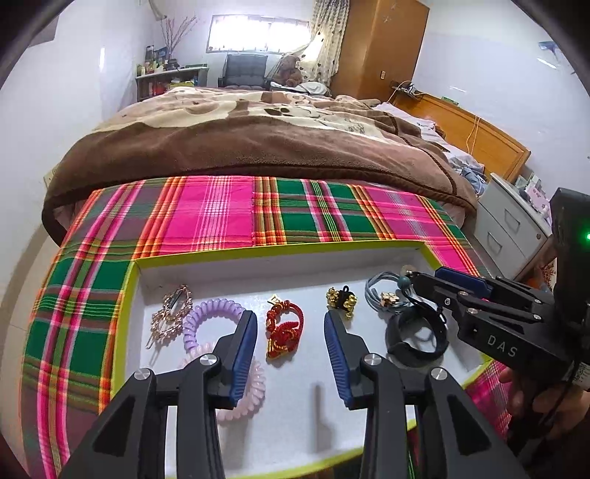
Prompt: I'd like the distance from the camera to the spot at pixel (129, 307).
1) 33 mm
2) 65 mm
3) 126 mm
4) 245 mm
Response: 3

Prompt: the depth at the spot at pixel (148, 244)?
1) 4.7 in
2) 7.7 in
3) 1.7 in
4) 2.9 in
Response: 2

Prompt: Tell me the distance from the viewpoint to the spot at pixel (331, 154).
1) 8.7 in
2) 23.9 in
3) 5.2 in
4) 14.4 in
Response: 2

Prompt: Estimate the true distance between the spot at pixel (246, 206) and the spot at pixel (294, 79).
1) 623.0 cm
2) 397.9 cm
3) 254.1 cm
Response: 3

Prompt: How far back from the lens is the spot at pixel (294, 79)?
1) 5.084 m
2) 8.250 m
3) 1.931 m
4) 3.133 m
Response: 3

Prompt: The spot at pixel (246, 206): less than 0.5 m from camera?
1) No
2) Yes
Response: 2

